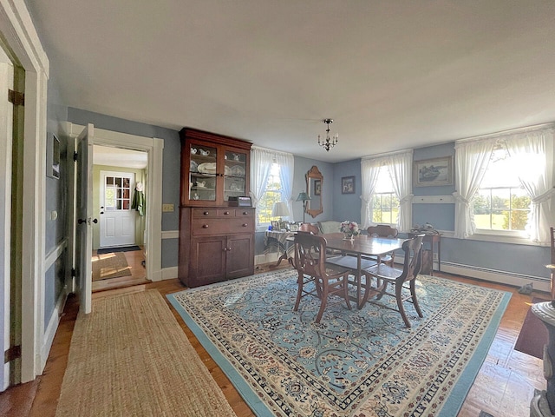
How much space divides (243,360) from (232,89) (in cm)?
239

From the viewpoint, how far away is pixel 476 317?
2412mm

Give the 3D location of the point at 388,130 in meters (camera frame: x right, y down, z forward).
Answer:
(1.66, -1.17, 3.50)

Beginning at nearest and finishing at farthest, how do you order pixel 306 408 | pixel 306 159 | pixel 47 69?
pixel 306 408
pixel 47 69
pixel 306 159

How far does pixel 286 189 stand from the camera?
16.6 feet

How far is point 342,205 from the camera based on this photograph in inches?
229

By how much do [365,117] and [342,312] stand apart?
7.78ft

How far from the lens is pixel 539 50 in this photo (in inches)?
65.7

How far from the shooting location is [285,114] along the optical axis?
293 centimetres

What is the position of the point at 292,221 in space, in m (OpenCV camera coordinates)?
(0.33, 0.29, 5.01)

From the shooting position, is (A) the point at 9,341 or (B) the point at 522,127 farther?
(B) the point at 522,127

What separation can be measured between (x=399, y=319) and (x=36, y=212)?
123 inches

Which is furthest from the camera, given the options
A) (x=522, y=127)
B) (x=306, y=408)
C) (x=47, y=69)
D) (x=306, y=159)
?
(x=306, y=159)

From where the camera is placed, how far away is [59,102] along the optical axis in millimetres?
2387

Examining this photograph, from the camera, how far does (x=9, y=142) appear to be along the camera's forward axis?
142 cm

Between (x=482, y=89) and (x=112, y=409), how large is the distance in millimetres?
3770

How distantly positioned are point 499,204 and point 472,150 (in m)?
0.94

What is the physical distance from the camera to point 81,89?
2379 millimetres

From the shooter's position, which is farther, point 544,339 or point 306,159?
point 306,159

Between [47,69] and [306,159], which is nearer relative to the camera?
[47,69]

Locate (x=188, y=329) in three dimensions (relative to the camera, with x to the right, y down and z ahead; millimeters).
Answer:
(-821, 1117, 2148)

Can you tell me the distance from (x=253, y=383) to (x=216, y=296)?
4.99 ft

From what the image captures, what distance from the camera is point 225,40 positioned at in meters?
1.63
